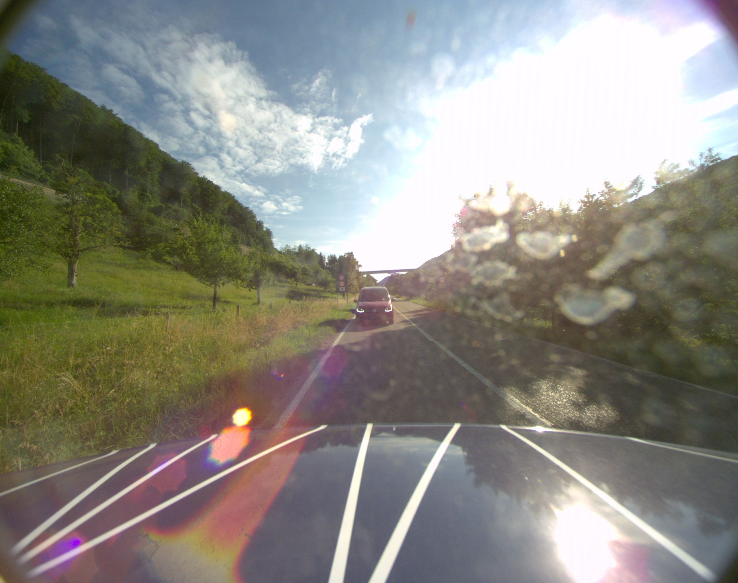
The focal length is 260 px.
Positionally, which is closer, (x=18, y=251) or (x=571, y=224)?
(x=18, y=251)

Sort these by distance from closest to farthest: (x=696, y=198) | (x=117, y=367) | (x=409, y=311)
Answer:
(x=117, y=367)
(x=696, y=198)
(x=409, y=311)

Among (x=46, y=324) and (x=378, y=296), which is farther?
(x=378, y=296)

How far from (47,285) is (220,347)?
1628 cm

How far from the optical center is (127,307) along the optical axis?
43.5 ft

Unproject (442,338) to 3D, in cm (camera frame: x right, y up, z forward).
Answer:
(240, -148, 866)

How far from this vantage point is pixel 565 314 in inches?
372

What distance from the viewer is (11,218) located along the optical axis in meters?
7.25

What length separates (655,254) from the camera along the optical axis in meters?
7.01

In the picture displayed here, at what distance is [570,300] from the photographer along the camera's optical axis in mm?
8202

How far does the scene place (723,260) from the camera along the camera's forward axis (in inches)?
282

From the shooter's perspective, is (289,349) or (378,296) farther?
(378,296)

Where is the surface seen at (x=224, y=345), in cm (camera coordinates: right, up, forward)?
(-353, -124, 627)

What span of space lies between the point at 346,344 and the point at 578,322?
27.4ft

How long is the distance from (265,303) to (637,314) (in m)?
27.8

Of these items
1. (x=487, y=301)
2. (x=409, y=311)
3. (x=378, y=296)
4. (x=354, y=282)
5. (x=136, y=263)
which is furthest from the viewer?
(x=354, y=282)

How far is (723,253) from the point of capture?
708cm

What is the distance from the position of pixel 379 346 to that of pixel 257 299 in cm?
2562

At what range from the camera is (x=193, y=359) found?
5.24 metres

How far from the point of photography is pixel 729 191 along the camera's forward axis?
7.79m

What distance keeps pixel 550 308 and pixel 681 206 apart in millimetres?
4847

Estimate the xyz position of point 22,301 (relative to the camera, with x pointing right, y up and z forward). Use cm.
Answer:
(-1393, -29, 1037)

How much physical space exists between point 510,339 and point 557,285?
334cm
